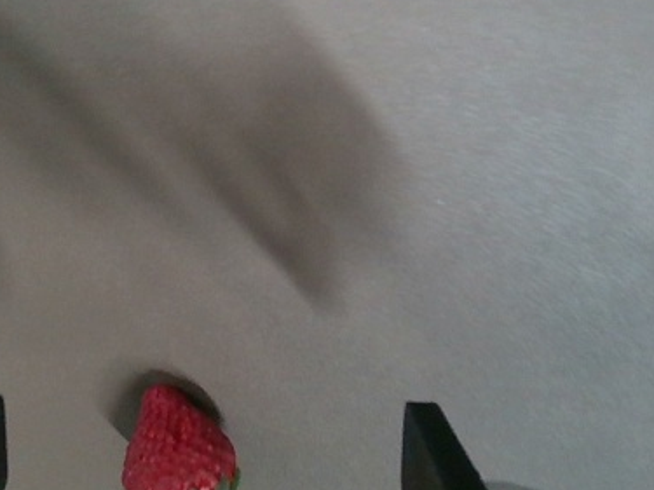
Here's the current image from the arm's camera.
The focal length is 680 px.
Input: Depth reading at point 614,182? [cm] Return JSON.
Output: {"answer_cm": 17.7}
Input: Distance of point 157,114 relative to point 333,440? [cm] Return JSON.
Output: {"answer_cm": 11.1}
Input: how far between point 250,279 and point 128,377
[cm] Return JSON.
Output: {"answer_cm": 4.9}
Input: How far into the scene is point 333,440, counting from the camera? [cm] Return JSON.
Output: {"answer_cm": 21.0}
Input: Find the distance between point 250,279 and the camera. [cm] Return JSON.
Output: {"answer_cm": 18.5}
Input: What's the z-distance of point 393,154 from the camera? [cm] Return JSON.
Output: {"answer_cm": 17.0}
